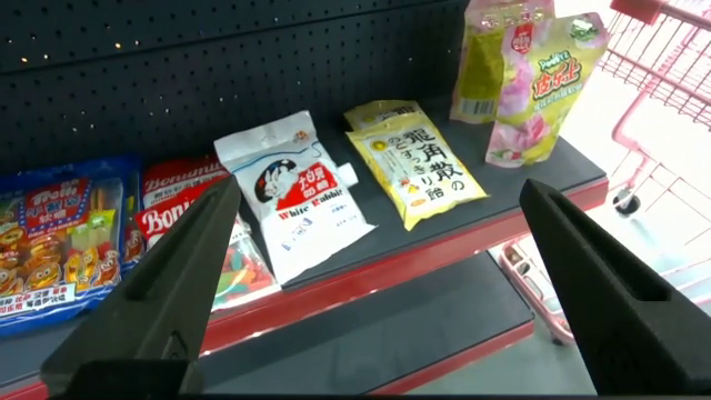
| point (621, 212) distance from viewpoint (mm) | 1113 |
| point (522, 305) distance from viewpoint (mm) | 824 |
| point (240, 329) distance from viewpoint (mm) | 405 |
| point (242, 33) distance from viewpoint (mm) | 471 |
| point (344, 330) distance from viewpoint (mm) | 776 |
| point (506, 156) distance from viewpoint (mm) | 540 |
